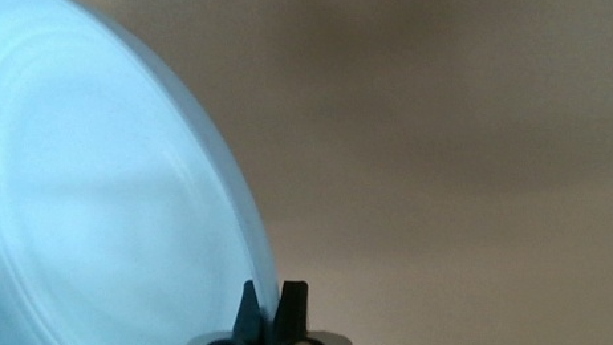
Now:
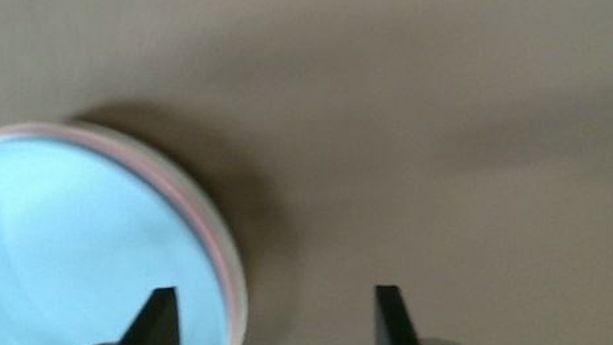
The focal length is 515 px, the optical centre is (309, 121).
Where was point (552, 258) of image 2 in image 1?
[278, 217]
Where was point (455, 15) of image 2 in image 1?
[194, 70]
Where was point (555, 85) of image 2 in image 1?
[257, 115]
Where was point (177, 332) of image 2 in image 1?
on the gripper
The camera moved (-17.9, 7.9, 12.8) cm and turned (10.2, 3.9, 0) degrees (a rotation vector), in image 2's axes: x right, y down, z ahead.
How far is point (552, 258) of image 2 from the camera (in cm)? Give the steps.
Same point in image 1: (278, 217)
Lens distortion: small
Corrected for the turn = (278, 217) rotated by (-10.2, -3.9, 0) degrees = (240, 317)
Parallax in x = 240 - 552 = -312 px
Pixels from centre = 240 - 309 = -69 px
Depth = (focal length * move right - pixels from centre * move ahead) / parallax = (515 * (-17.9) - (-69) * 12.8) / (-312) = (-9218.5 - (-883.2)) / (-312) = -8335.3 / (-312) = 26.7 cm
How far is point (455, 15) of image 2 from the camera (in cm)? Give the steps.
Same point in image 1: (194, 70)
Lens distortion: small
Corrected for the turn = (194, 70) rotated by (-10.2, -3.9, 0) degrees = (157, 162)
Parallax in x = 157 - 455 = -298 px
Pixels from centre = 157 - 309 = -152 px
Depth = (focal length * move right - pixels from centre * move ahead) / parallax = (515 * (-17.9) - (-152) * 12.8) / (-298) = (-9218.5 - (-1945.6)) / (-298) = -7272.9 / (-298) = 24.4 cm
